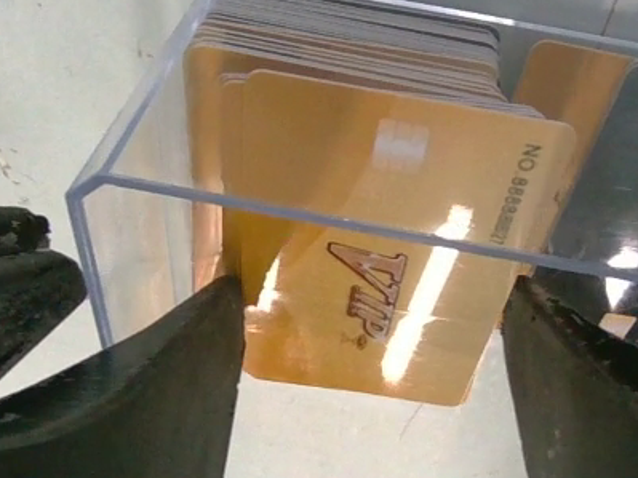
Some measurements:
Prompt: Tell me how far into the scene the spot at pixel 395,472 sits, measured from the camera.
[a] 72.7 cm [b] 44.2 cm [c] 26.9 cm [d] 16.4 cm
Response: [c]

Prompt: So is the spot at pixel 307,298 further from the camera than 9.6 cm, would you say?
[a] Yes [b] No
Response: [a]

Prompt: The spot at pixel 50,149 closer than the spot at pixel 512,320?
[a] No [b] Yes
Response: [a]

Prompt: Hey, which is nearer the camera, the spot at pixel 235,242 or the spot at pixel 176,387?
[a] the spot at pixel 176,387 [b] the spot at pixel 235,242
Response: [a]

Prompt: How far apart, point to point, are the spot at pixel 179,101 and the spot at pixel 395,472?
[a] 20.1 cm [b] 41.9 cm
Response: [a]

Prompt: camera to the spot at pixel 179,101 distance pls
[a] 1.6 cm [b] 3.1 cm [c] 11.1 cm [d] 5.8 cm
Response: [c]

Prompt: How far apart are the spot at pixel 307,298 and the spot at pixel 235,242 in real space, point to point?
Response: 2.0 cm.

